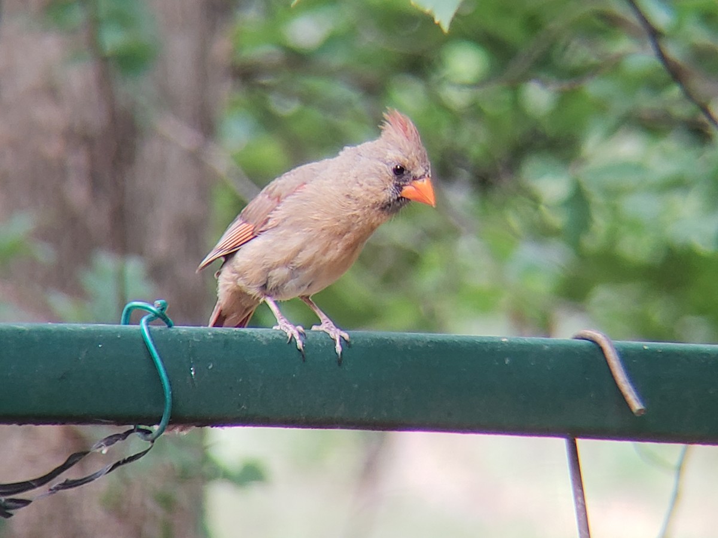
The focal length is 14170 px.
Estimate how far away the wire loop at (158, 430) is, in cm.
656.1
